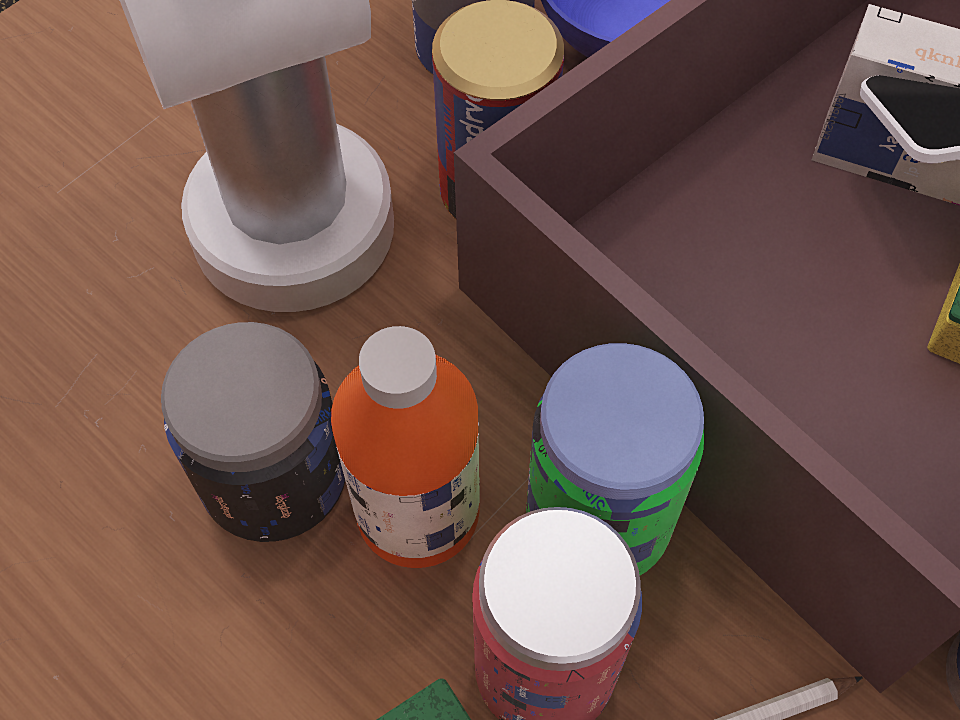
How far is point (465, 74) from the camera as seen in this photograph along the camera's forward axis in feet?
1.90

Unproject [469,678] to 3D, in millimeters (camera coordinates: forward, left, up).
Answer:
(560, 5, -150)

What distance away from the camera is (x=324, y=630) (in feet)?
1.87

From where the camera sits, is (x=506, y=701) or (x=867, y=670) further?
(x=867, y=670)

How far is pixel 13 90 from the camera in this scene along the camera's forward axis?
73.5 centimetres

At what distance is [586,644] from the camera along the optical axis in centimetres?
43.4

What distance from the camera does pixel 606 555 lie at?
451mm

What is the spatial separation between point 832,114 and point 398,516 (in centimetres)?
34.1

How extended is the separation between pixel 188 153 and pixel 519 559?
1.242 ft

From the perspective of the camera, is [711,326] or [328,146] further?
[711,326]

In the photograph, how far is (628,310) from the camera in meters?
0.52

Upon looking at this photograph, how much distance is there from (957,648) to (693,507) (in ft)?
0.45

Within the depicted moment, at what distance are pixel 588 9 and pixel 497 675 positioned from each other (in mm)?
454

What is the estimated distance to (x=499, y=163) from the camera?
0.56 m

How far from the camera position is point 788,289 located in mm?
659

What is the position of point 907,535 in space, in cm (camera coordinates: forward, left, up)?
(46.6, -16.8, -6.9)

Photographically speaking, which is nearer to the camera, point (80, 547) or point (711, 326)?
point (80, 547)
